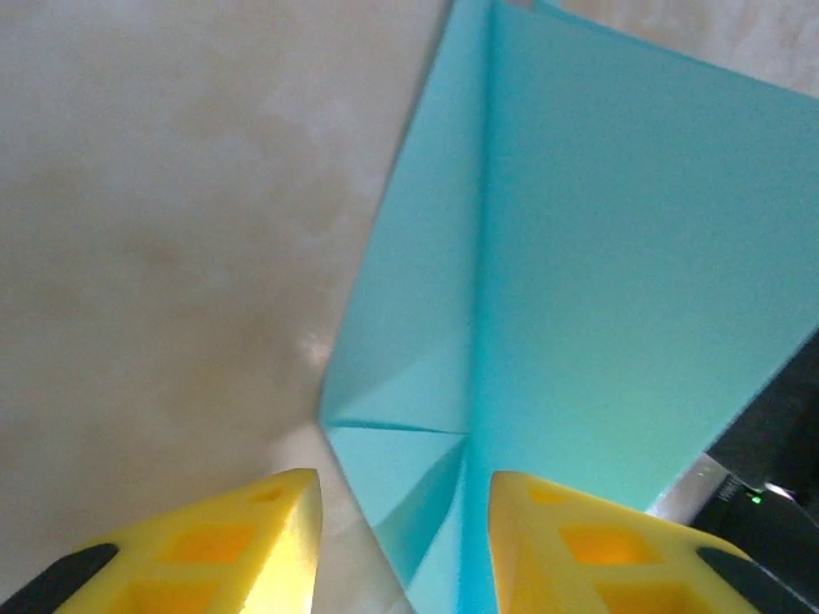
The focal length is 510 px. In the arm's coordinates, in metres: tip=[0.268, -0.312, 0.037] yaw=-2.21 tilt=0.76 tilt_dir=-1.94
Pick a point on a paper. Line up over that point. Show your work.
Paper: pixel (584, 338)
Where the gripper would land: (334, 446)
Offset right in the picture ≈ 0.052 m
Offset up in the picture ≈ 0.020 m
Picture right, in the arm's axes = (cos(yaw), sin(yaw)) = (cos(-2.21), sin(-2.21)) = (-0.597, -0.803)
Picture up, in the arm's axes = (-sin(yaw), cos(yaw)) = (0.803, -0.597)
Move = offset right × picture right + offset up × picture up = 0.052 × (-0.597, -0.803) + 0.020 × (0.803, -0.597) = (-0.015, -0.054) m
New position = tip + move = (0.268, -0.312) + (-0.015, -0.054) = (0.253, -0.366) m
Length of the move = √((-0.015)² + (-0.054)²) = 0.056 m
Lined up before the move (within 0.02 m)? 0.056 ≥ 0.02, so no
